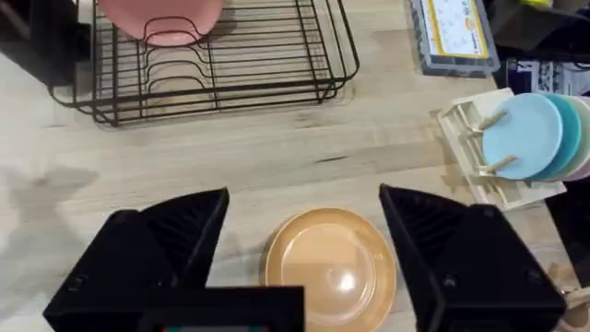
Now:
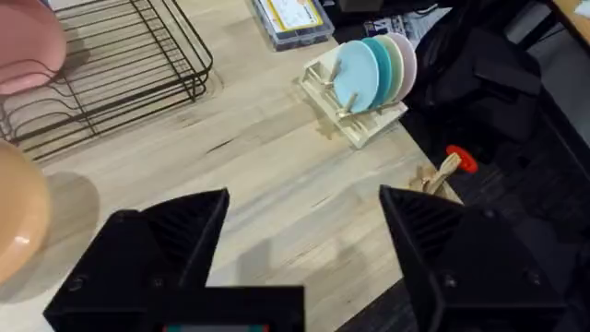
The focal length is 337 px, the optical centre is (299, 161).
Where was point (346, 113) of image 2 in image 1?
[488, 173]
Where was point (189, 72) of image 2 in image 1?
[325, 72]
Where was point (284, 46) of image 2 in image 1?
[433, 71]
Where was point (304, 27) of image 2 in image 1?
[465, 56]
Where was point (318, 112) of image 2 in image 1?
[448, 157]
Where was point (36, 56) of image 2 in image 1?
[191, 16]
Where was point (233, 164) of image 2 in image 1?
[339, 184]
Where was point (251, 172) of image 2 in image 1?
[354, 200]
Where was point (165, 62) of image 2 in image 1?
[304, 53]
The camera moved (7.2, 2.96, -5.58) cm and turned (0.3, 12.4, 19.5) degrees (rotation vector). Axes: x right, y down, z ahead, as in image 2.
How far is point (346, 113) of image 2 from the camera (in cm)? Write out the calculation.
Match in image 1: (488, 173)
Lens distortion: small
With the camera's turn undone = (488, 173) rotated by (-0.3, -12.4, -19.5) degrees = (397, 127)
Disparity in x = 397 - 346 = 51 px
Pixels from centre = 397 - 299 = 98 px
Depth = (focal length × move right - pixels from centre × move ahead) / disparity = (337 × 7.2 - 98 × (-5.58)) / 51 = (2426.4 - (-546.84)) / 51 = 2973.24 / 51 = 58.3 cm
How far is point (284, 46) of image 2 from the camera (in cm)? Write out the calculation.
Match in image 1: (433, 71)
Lens distortion: small
With the camera's turn undone = (433, 71) rotated by (-0.3, -12.4, -19.5) degrees = (321, 52)
Disparity in x = 321 - 284 = 37 px
Pixels from centre = 321 - 299 = 22 px
Depth = (focal length × move right - pixels from centre × move ahead) / disparity = (337 × 7.2 - 22 × (-5.58)) / 37 = (2426.4 - (-122.76)) / 37 = 2549.16 / 37 = 68.9 cm
